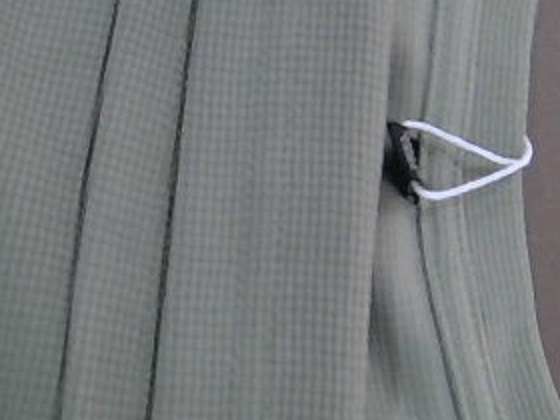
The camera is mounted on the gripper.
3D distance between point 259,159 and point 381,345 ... 2 in.
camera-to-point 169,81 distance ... 8 in.
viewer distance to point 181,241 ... 7 in.
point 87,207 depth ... 7 in.
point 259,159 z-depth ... 8 in.
